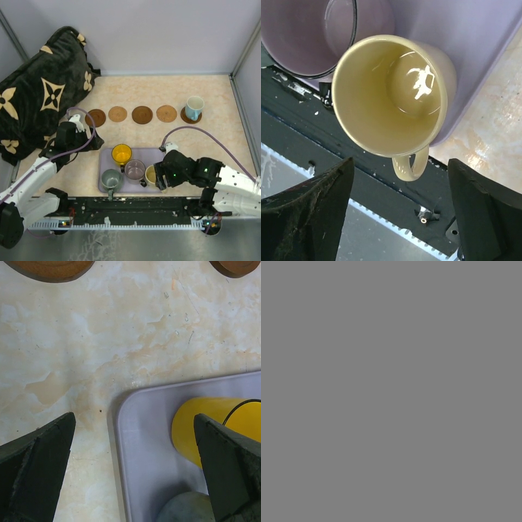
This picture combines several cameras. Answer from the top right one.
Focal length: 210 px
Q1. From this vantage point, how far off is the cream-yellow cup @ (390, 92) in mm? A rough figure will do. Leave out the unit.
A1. 226

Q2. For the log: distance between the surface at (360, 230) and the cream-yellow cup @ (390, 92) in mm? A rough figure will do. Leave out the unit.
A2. 218

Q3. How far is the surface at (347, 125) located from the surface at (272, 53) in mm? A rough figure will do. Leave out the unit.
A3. 83

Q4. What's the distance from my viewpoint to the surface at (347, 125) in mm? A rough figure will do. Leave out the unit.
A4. 158

